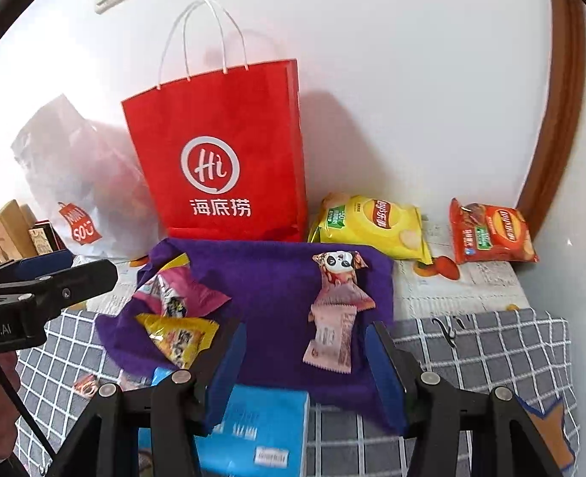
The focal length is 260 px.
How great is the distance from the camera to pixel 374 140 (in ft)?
1.291

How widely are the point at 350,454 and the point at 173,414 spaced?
22.5cm

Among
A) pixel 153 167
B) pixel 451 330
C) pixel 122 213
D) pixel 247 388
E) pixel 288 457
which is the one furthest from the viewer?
pixel 122 213

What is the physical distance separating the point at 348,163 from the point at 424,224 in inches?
7.36

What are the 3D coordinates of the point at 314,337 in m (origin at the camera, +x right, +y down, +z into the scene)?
(0.023, 0.107, 0.272)

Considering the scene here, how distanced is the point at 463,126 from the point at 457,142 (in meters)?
0.033

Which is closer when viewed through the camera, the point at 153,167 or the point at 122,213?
the point at 153,167

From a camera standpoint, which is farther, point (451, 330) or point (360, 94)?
point (360, 94)

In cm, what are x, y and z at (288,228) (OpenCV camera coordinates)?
(-0.7, -1.3, 36.6)

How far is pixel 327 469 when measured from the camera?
6.94 inches

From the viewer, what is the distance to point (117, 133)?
15.86 inches

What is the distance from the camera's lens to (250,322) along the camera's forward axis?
313 mm

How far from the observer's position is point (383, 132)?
0.383 meters

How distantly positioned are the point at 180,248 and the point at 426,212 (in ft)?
1.461

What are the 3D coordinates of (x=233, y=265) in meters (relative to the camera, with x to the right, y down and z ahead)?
(-0.090, 0.039, 0.388)

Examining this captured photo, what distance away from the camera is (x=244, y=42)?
12.18 inches

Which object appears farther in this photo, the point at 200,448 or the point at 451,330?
the point at 451,330

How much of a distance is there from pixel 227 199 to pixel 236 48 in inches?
9.39

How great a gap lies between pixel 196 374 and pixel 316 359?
0.699 ft

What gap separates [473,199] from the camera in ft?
1.393

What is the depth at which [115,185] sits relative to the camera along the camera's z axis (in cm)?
34.3

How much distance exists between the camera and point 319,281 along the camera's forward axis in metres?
0.350

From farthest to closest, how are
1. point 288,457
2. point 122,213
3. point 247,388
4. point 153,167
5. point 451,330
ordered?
point 122,213 > point 153,167 > point 451,330 > point 247,388 > point 288,457
